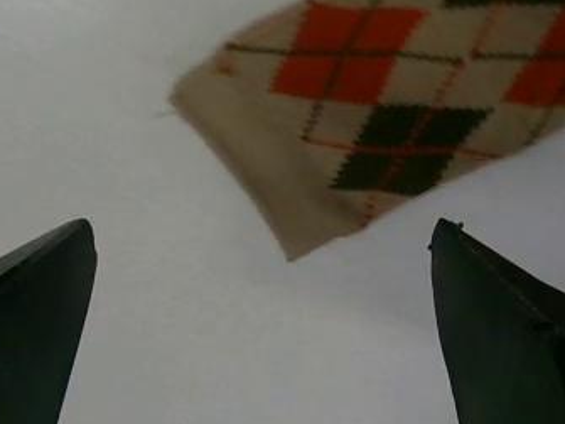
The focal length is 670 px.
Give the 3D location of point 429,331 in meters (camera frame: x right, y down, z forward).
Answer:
(0.060, 0.049, 0.276)

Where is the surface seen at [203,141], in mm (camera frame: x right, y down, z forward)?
(-28, -25, 236)

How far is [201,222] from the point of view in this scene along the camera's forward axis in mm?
255

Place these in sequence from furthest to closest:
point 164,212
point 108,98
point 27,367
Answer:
point 164,212, point 108,98, point 27,367

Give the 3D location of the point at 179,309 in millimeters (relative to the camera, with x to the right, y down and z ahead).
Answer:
(-43, 40, 279)

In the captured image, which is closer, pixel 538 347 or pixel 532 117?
pixel 538 347

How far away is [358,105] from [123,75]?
0.08 meters

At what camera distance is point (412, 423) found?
30.5 cm

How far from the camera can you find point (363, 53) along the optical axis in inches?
8.06

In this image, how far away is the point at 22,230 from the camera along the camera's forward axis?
26.3 centimetres

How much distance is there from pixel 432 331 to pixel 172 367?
113 mm

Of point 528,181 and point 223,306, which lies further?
point 223,306

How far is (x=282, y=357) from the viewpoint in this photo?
28.9 centimetres

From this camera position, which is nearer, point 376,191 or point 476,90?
point 476,90

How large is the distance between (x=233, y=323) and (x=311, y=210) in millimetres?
69

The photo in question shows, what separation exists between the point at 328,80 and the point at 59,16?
0.09 metres

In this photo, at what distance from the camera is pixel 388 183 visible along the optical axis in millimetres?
231

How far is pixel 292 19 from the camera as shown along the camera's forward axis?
0.658ft

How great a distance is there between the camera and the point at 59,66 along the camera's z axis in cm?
22.5

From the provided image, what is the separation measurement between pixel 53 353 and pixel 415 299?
170 mm

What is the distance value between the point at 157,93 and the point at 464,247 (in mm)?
136

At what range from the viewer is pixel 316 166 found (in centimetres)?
22.9

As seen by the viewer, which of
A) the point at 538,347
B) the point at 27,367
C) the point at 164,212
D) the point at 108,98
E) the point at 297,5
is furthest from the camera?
the point at 164,212
